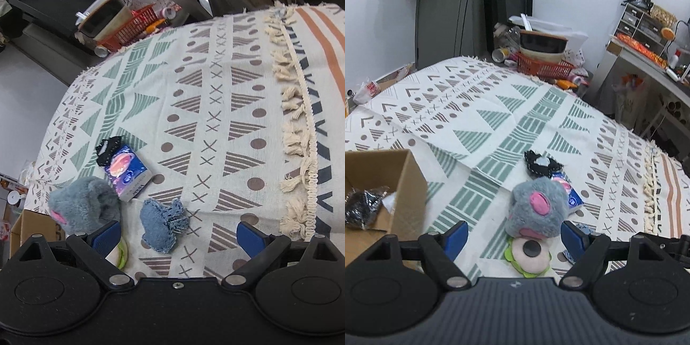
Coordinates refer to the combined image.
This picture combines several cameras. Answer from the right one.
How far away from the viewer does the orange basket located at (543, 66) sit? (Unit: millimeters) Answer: around 566 millimetres
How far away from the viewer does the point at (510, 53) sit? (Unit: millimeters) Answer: around 713 millimetres
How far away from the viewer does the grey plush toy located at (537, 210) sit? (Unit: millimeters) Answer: around 211 millimetres
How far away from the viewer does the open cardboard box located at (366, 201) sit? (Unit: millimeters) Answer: around 226 millimetres
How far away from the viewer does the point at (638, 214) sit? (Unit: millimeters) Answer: around 346 millimetres
